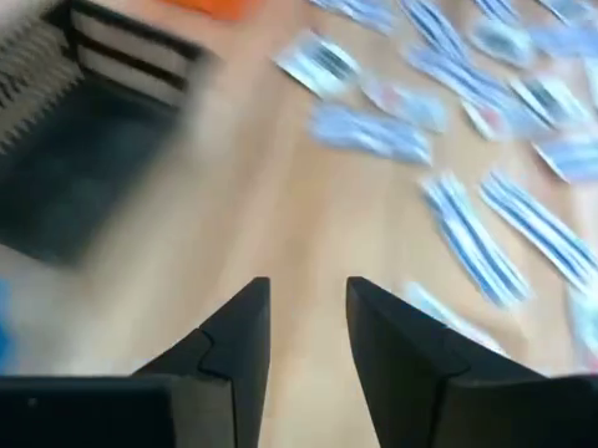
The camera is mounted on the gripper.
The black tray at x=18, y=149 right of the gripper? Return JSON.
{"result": false}

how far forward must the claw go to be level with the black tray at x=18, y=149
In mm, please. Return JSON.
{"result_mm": 164}

